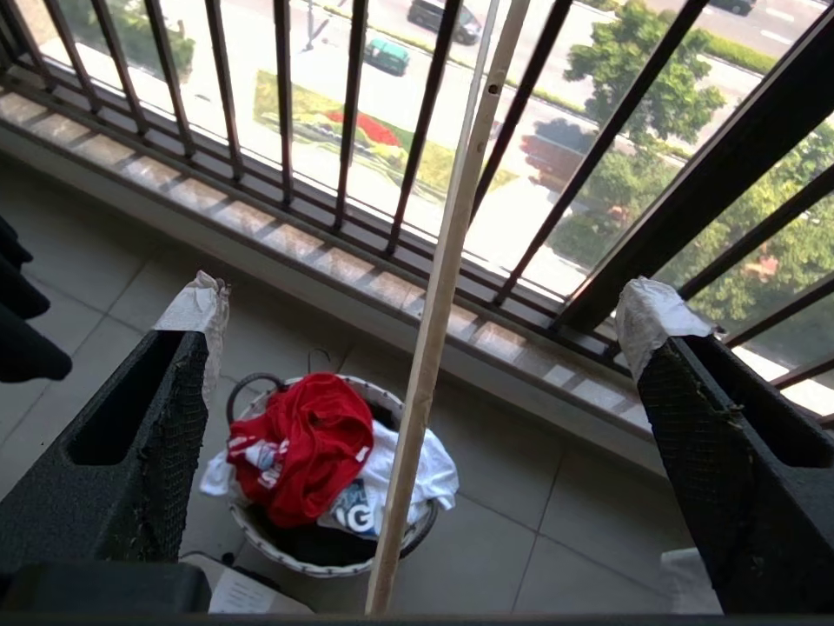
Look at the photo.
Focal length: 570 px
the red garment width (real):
25.8cm
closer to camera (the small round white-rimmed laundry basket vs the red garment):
the red garment
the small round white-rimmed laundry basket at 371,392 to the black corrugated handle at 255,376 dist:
21.9cm
